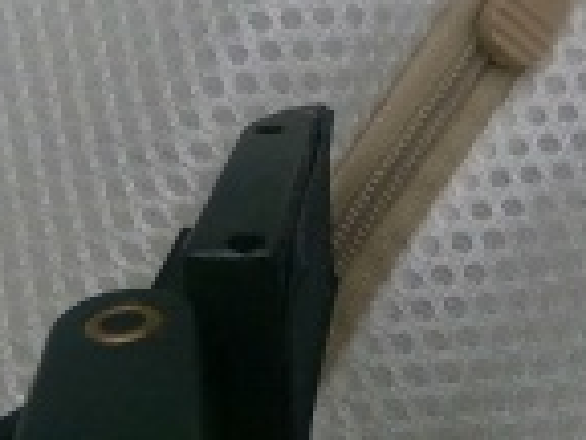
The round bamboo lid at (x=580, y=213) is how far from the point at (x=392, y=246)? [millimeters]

Not visible.

Judging from the image, how far is the point at (x=372, y=393) from the zipper at (x=429, y=99)? [millimeters]

About 39mm.

How far away does the point at (x=445, y=368) sit from the point where this was shot? [millimeters]

About 109mm.

I want to know how far the point at (x=392, y=189) is from the point at (x=457, y=46). [millimeters]

About 26mm.

